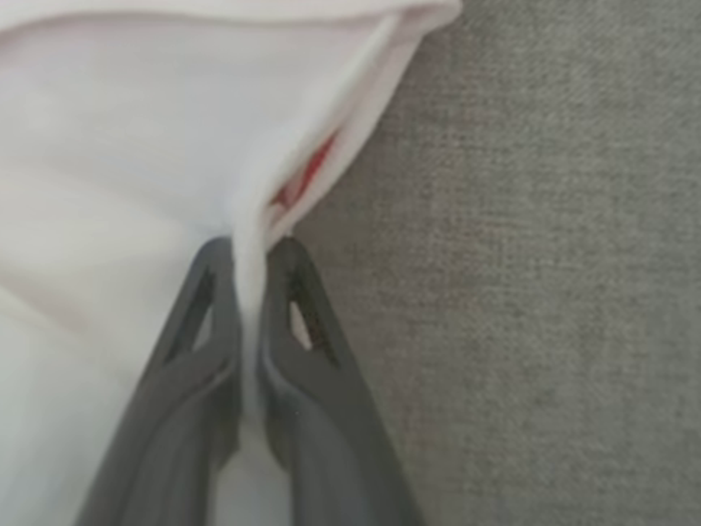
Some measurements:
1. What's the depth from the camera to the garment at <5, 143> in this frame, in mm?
The range from the camera to the garment at <5, 143> is 91 millimetres.
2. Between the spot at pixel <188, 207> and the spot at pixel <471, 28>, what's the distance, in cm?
The 3D distance between the spot at pixel <188, 207> and the spot at pixel <471, 28> comes to 5 centimetres.
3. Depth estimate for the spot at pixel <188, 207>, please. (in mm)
The depth of the spot at pixel <188, 207> is 94 millimetres.
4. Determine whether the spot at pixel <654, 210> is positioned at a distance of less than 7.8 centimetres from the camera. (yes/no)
no
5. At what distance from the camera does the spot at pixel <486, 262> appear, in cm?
In this image, the depth of the spot at pixel <486, 262> is roughly 10 centimetres.
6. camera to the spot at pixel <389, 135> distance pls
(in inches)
From the lens, the spot at pixel <389, 135> is about 4 inches away.
